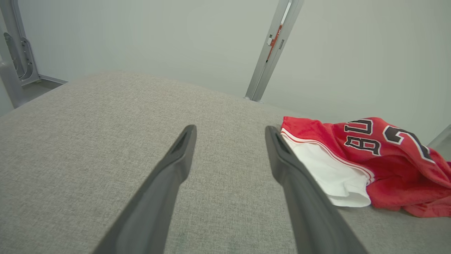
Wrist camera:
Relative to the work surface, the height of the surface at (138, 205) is 12.2 cm.
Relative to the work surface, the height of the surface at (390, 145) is 7.2 cm.
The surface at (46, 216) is 0.0 cm above the work surface.
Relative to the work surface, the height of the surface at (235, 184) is 0.0 cm.
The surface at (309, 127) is 2.1 cm above the work surface.
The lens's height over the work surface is 18.4 cm.
